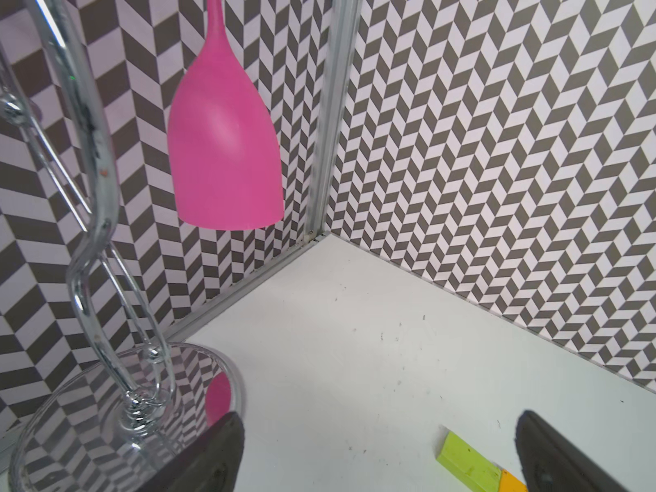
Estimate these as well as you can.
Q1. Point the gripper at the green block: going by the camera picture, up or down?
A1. To point straight at the green block, the robot's hand shifts in its camera picture down.

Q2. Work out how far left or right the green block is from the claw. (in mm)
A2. To line the gripper up with the green block, it needs to move 96 millimeters right.

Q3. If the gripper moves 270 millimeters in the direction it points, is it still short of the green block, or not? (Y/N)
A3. N

